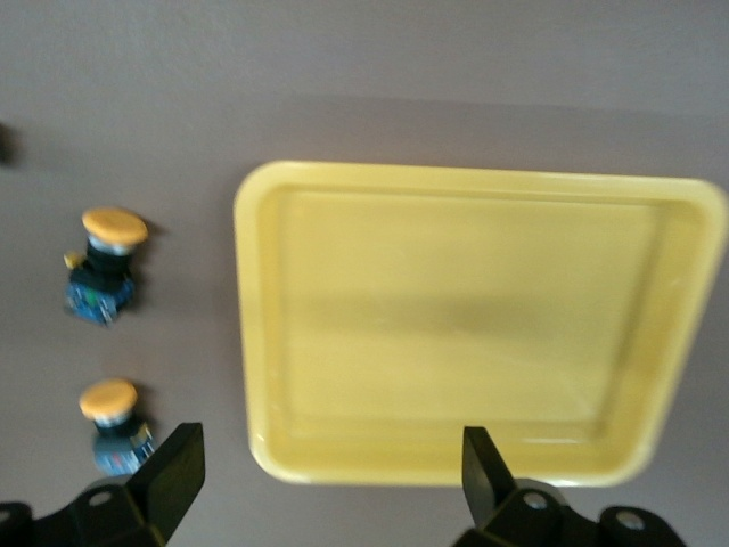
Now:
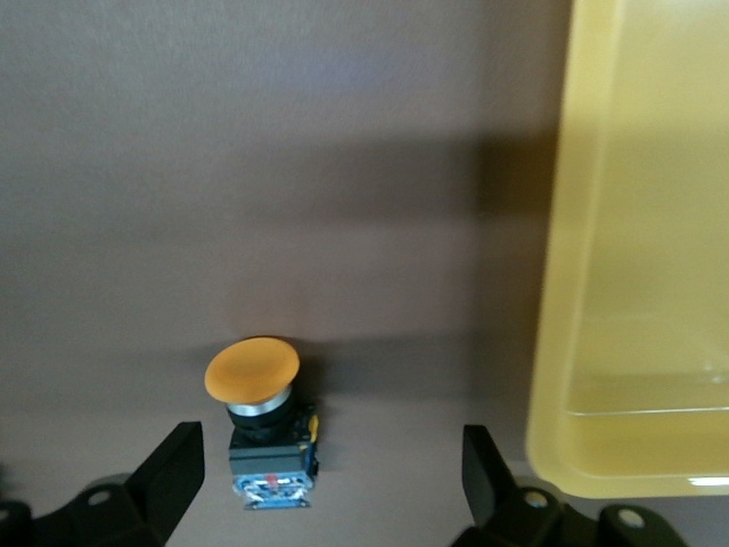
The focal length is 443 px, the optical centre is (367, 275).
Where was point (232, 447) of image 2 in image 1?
[95, 439]
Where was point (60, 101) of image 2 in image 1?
[20, 264]
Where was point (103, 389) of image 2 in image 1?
[28, 403]
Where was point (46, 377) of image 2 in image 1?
out of view
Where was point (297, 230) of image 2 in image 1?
[138, 331]
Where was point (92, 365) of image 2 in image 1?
[23, 389]
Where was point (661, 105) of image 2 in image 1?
[309, 291]
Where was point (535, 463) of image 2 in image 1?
[256, 459]
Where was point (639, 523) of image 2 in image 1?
on the gripper
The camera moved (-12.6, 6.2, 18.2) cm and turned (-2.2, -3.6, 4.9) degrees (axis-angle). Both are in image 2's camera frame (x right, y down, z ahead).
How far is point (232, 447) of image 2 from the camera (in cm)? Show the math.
In image 1: (95, 439)
Lens distortion: small
With the camera's turn undone = (95, 439) rotated by (2.2, 3.6, -4.9) degrees = (149, 435)
Shift in x = 149 - 232 = -83 px
Pixels from centre = 149 - 367 = -218 px
Depth = (focal length * move right - pixels from centre * move ahead) / shift = (443 * (-12.6) - (-218) * 18.2) / (-83) = (-5581.8 - (-3967.6)) / (-83) = -1614.2 / (-83) = 19.4 cm
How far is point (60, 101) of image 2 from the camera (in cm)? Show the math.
In image 1: (20, 264)
Lens distortion: small
With the camera's turn undone = (20, 264) rotated by (2.2, 3.6, -4.9) degrees = (62, 275)
Shift in y = 275 - 101 = 174 px
Pixels from centre = 275 - 275 = 0 px
Depth = (focal length * move down - pixels from centre * move ahead) / shift = (443 * 6.2 - 0 * 18.2) / 174 = (2746.6 - 0) / 174 = 2746.6 / 174 = 15.8 cm
